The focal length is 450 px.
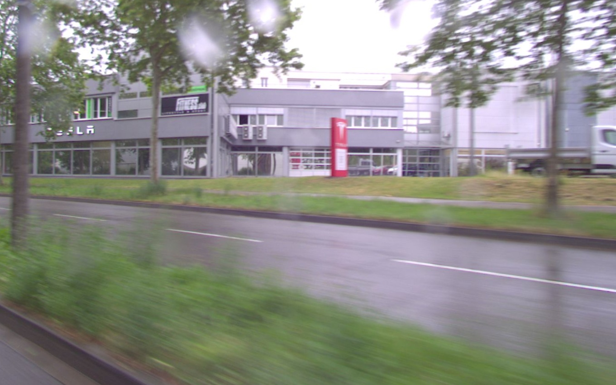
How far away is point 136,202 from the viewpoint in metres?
17.2

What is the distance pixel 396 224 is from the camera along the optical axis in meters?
10.6

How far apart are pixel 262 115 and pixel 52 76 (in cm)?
2000

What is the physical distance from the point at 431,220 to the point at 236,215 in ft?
19.3

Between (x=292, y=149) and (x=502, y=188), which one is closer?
(x=502, y=188)

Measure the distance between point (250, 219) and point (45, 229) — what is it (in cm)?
614

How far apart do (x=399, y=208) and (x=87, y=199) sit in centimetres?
1363

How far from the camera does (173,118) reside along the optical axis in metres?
33.2

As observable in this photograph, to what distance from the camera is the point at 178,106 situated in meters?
33.2

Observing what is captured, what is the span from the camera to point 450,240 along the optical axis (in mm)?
9624

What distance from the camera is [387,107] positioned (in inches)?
1693

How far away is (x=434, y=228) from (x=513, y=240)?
1642mm

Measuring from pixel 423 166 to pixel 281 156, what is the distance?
48.9 feet

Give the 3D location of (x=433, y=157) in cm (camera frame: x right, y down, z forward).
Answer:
(1284, -350, 4665)

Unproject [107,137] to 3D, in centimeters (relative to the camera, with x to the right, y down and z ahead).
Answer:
(-1643, -436, 3616)

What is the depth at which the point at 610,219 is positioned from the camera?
8.68 m

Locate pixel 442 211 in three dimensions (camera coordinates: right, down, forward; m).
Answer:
(3.60, 0.47, 12.32)

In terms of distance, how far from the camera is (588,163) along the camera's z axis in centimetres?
1981

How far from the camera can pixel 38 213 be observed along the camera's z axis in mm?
15282

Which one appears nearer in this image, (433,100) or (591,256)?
(591,256)

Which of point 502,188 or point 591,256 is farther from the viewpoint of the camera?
point 502,188

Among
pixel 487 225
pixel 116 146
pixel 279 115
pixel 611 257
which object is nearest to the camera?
pixel 611 257

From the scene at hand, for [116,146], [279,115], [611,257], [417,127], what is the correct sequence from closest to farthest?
[611,257]
[116,146]
[279,115]
[417,127]
